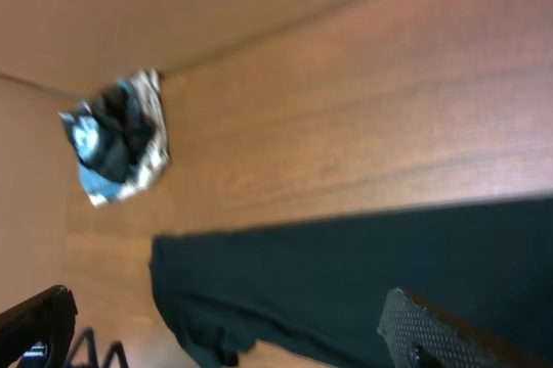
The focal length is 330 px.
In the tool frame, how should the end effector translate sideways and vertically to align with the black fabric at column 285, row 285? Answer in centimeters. right by 8.2; down by 27.2
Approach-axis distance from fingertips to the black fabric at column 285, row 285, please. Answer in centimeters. 31.3
